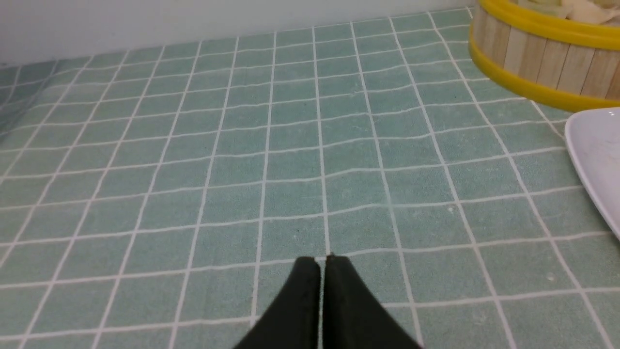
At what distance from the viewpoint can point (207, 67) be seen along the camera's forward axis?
0.498 metres

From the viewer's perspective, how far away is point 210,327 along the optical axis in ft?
0.847

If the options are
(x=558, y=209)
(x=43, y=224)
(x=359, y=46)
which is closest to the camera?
(x=558, y=209)

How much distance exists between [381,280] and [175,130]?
0.248 meters

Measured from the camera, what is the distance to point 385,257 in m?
0.282

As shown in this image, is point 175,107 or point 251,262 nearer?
point 251,262

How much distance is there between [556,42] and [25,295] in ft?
1.409

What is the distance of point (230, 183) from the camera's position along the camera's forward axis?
350 mm

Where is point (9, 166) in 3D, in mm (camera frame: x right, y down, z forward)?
(-272, -12, 395)

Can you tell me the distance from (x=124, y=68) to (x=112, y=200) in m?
0.230

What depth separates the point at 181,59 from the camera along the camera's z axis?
20.42 inches

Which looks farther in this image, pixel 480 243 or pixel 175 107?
pixel 175 107

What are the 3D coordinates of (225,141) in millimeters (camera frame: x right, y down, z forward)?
(-77, -34, 391)

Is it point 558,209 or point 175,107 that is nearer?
point 558,209

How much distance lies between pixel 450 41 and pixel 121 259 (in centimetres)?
39.5

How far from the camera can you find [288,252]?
0.294 metres

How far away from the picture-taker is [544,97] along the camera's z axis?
382 mm

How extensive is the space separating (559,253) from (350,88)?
242mm

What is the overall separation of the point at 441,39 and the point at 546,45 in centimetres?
14.5

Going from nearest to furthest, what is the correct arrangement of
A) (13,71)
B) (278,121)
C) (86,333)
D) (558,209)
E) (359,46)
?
(86,333), (558,209), (278,121), (359,46), (13,71)

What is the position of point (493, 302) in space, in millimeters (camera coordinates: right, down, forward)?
(104, 70, 252)

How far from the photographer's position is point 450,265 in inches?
10.74

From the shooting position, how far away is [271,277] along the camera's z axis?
0.280 m
